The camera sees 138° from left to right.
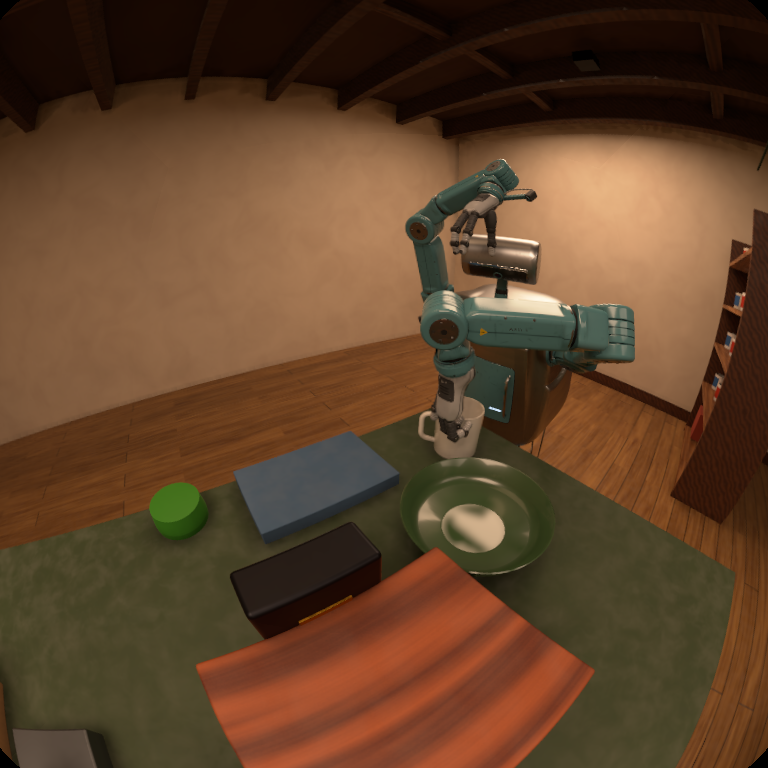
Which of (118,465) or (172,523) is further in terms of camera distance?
(118,465)

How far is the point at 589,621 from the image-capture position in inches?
11.97

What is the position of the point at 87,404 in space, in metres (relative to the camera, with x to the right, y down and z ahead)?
(-2.853, 0.197, 2.126)

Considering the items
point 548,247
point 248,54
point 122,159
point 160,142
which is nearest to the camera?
point 248,54

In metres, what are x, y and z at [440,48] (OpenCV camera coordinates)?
(0.411, -2.440, 1.366)

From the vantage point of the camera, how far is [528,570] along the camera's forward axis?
40.9cm

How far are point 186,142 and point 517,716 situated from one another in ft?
11.499

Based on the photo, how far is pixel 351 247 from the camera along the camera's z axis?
3330 millimetres

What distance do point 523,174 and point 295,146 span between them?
2.633 meters

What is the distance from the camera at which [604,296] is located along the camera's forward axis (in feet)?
9.039

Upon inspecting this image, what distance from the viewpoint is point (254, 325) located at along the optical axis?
3.009 meters

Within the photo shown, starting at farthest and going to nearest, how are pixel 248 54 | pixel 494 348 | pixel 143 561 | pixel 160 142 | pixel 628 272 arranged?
pixel 628 272
pixel 160 142
pixel 248 54
pixel 494 348
pixel 143 561

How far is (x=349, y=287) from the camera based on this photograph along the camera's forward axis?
3513mm

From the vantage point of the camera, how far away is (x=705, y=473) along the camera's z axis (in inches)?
47.50

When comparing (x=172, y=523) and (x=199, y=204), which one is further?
(x=199, y=204)

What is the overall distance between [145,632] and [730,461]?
8.368ft

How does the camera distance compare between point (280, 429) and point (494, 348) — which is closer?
point (494, 348)

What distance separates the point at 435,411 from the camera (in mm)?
589

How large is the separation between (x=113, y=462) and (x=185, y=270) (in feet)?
5.763

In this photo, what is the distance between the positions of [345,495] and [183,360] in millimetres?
2871

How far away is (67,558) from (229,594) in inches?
14.32

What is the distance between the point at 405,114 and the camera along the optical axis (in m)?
2.771

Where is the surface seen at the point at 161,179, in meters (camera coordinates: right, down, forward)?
(-1.943, -1.786, 1.899)
